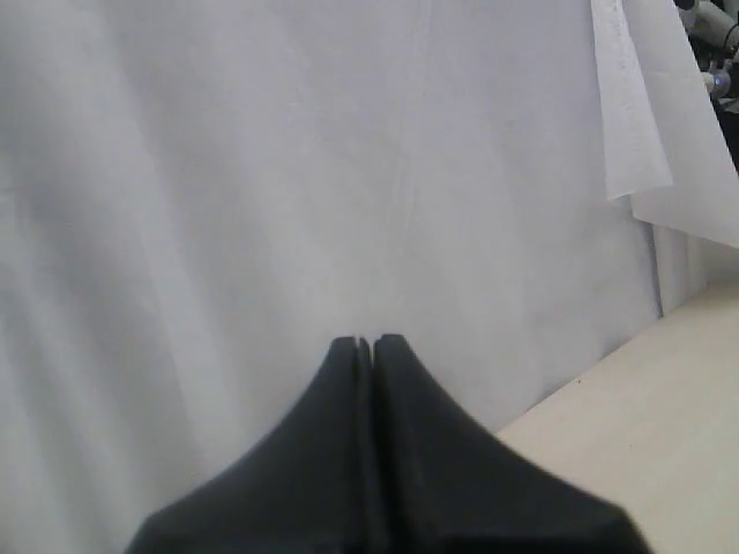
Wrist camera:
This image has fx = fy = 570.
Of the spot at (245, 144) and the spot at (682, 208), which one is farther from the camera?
The spot at (682, 208)
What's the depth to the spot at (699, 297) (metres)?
1.084 m
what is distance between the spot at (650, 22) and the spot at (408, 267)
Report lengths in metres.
0.535 m
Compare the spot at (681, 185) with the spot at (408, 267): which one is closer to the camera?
The spot at (408, 267)
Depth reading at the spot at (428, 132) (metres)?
0.756 m
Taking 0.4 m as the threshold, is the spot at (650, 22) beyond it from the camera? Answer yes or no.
Yes
